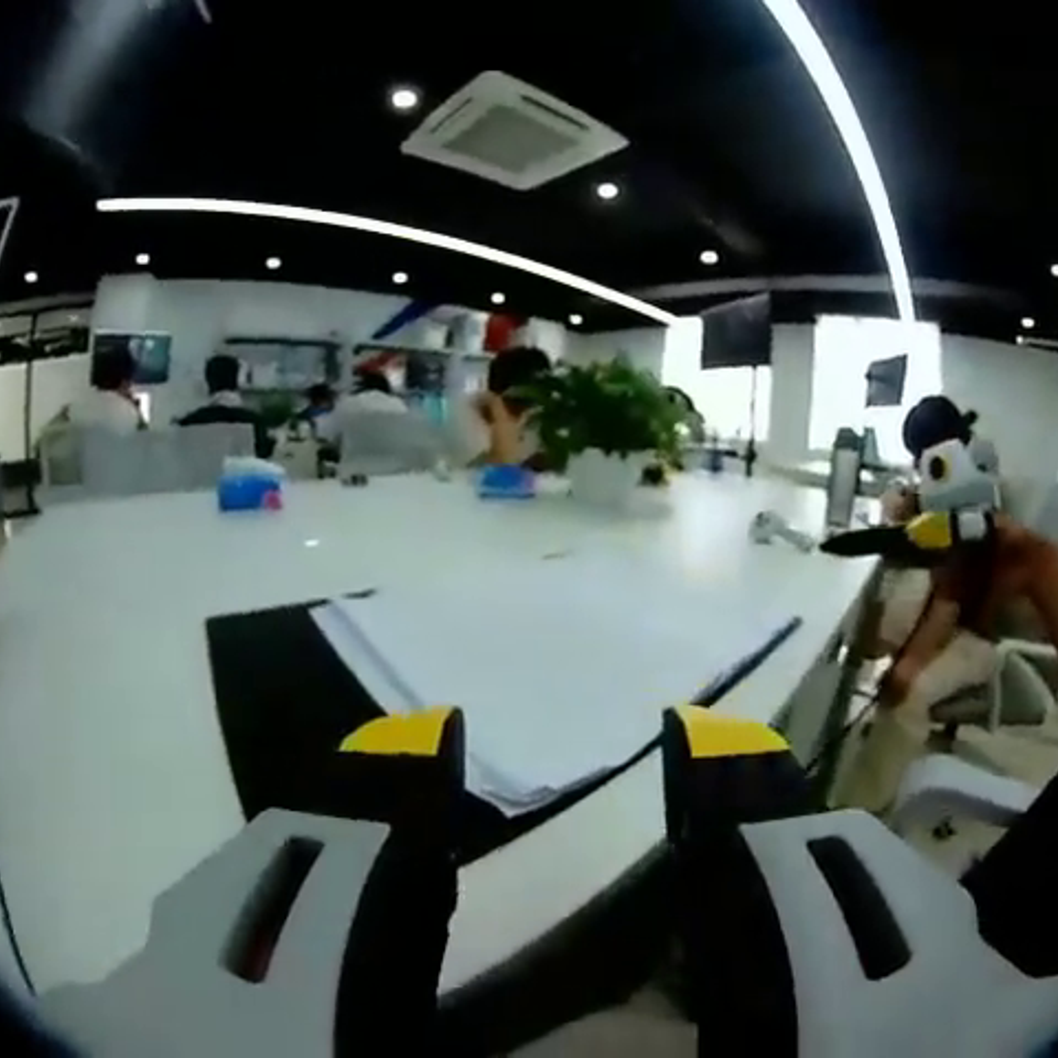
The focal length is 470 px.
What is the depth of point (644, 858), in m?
0.17
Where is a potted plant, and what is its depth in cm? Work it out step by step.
Position in the image: (605, 417)
Endpoints: (552, 464), (657, 380)
Span in the image = sqrt((657 - 552)^2 + (464 - 380)^2) = 134 px
Physical span ≈ 26.1 cm
Distance from the camera = focal length * physical span / span in the image = 470 * 26.1 / 134 = 91.5 cm
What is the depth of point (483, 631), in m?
0.38
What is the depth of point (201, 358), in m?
3.63
